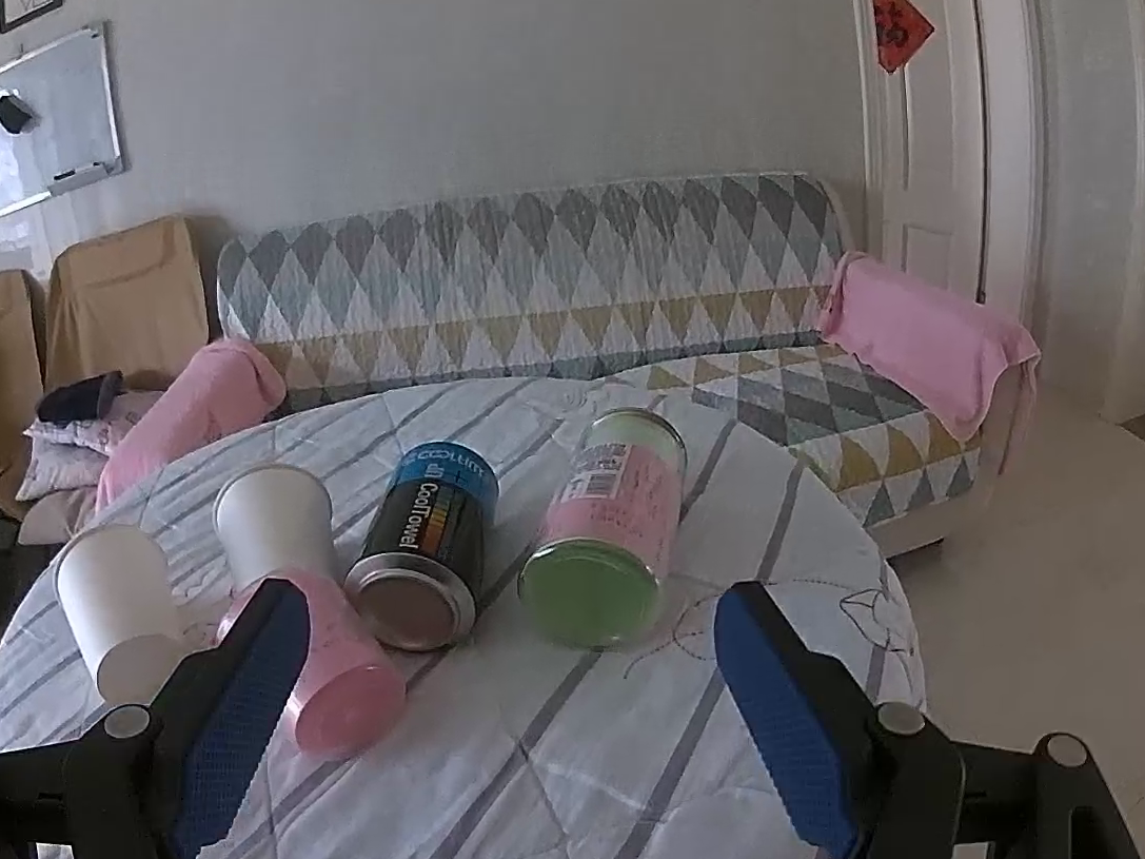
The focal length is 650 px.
<question>Would the black can make it through a 4 cm-wide passage? Reply YES or NO.</question>
<answer>NO</answer>
<question>Which of the two, the pink cup @ 348,697 or the taller white paper cup @ 113,573, is further from the camera? Tell me briefly.</question>
<answer>The taller white paper cup lies farther out.</answer>
<question>If I drew a straight line from the pink cup @ 348,697 to the black can @ 412,587, how long would it be? Tell me briefly.</question>
<answer>About 6.4 cm, straight-line.</answer>
